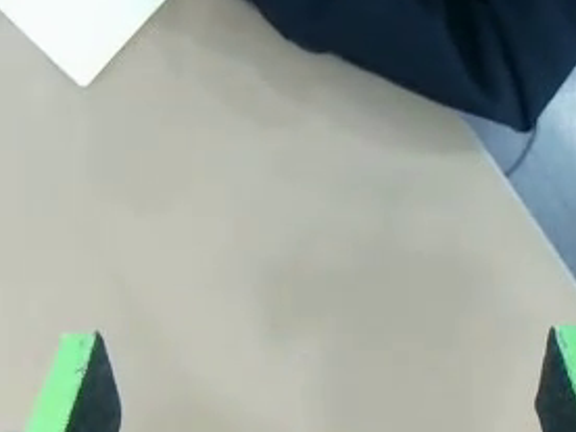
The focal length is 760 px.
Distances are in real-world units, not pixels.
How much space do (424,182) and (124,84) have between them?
253 millimetres

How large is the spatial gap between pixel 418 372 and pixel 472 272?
8.8 centimetres

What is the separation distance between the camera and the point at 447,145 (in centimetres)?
58.2

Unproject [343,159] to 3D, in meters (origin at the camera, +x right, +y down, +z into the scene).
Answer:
(0.042, -0.043, 0.585)

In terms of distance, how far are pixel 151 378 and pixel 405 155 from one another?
0.264m

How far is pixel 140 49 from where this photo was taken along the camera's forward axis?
0.604 metres

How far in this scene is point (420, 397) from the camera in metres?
0.566

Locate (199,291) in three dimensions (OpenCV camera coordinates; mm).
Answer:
(-69, 58, 584)

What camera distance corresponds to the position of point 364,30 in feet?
1.714

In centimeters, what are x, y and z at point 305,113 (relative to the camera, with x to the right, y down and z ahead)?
(1.3, -7.9, 59.1)

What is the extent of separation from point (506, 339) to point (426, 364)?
65 mm

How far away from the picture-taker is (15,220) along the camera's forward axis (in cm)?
59.7

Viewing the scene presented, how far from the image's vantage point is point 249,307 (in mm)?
580

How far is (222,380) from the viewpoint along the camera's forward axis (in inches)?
22.69

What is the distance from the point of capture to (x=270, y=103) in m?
0.593

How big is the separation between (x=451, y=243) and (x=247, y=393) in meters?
0.195

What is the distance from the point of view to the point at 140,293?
586mm

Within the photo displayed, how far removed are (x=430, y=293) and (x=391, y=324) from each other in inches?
1.52
